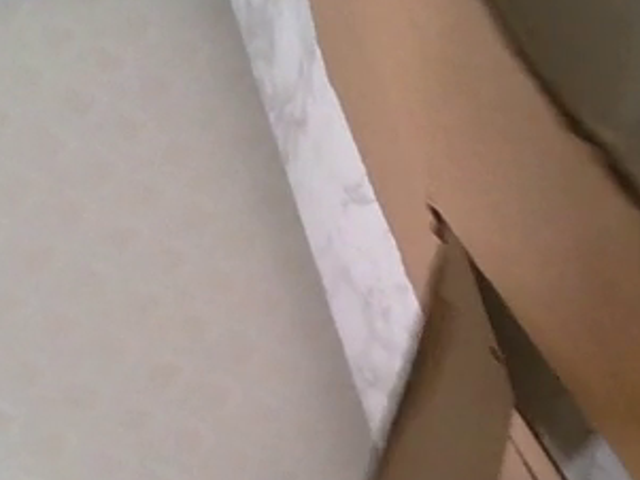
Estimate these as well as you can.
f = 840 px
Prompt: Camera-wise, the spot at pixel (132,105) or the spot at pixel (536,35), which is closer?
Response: The spot at pixel (536,35).

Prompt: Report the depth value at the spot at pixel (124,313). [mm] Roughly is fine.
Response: 799 mm.

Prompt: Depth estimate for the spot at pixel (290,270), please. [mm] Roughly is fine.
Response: 836 mm.

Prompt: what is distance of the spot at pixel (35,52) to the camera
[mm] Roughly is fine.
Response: 848 mm.

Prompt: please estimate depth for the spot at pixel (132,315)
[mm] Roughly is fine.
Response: 799 mm.

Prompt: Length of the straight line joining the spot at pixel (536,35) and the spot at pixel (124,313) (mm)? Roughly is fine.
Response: 558 mm.

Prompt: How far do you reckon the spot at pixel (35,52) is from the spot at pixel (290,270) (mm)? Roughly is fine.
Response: 305 mm.

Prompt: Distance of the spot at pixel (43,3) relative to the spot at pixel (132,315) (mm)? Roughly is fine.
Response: 306 mm.

